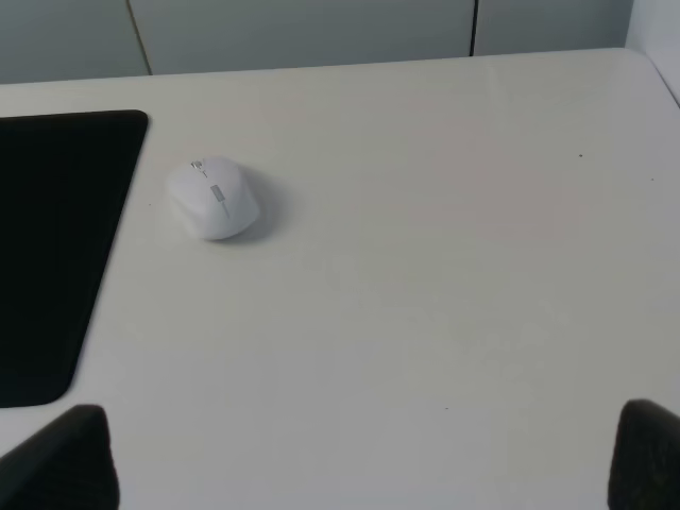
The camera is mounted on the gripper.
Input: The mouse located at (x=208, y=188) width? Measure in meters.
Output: It's about 0.056m across.
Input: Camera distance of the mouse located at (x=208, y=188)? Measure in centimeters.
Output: Around 49.4cm.
